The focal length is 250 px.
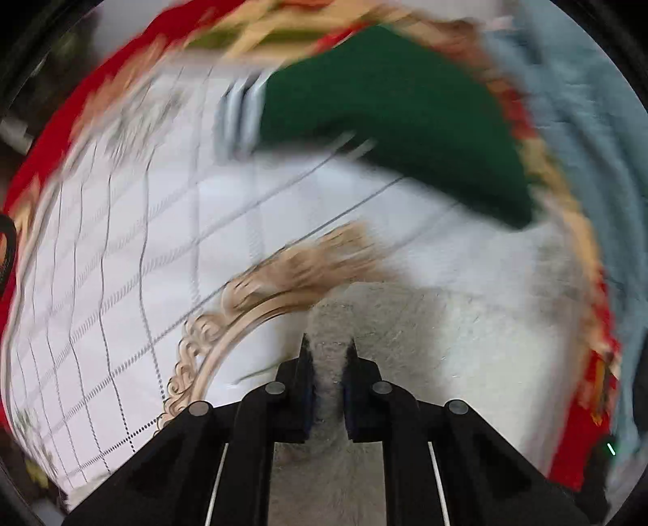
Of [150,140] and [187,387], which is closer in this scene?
[187,387]

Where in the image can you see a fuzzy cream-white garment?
(438, 344)

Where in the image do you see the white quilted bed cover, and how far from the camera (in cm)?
(134,251), 18.3 cm

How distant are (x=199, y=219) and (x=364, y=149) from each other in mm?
162

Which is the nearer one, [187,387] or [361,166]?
[187,387]

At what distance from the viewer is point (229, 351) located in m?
0.178

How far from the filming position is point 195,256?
0.625ft

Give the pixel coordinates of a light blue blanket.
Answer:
[583,153]

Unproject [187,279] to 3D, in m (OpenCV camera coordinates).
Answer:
(-0.116, 0.004, 0.186)

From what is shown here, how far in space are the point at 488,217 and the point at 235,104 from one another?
0.989ft

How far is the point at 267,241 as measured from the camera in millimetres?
202

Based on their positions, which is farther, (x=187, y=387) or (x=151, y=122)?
(x=151, y=122)

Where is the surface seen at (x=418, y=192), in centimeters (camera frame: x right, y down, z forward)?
(9.7, -8.6, 23.6)

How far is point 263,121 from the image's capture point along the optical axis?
191 mm

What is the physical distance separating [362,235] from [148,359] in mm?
221

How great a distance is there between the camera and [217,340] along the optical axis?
0.179 m

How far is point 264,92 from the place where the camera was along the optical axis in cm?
17.8

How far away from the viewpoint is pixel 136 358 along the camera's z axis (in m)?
0.163

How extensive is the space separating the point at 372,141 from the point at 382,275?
119 mm

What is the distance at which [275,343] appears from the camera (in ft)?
0.606
